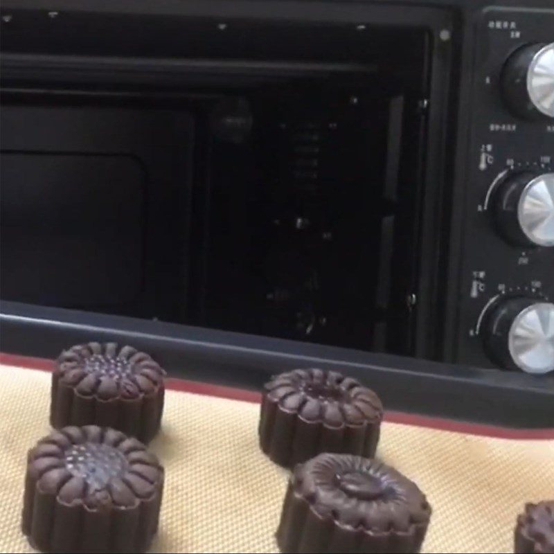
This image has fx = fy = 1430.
> How long is the chocolate mooncake at pixel x=318, y=416 from one end to the other? A rough figure will do.
0.05 m.
> Depth to the chocolate mooncake at pixel x=318, y=416, please. A rough figure will do.
That's 0.56 m.
